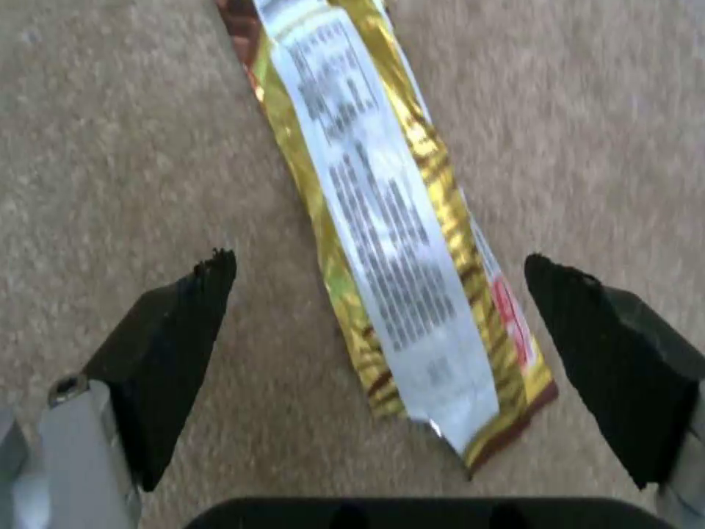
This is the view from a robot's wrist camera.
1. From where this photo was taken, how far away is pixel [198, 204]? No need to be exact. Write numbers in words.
Fourteen centimetres
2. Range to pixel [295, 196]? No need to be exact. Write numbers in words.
Fifteen centimetres
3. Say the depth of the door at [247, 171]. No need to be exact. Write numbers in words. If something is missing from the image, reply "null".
null
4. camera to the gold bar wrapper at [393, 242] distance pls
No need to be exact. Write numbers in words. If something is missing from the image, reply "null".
Thirteen centimetres
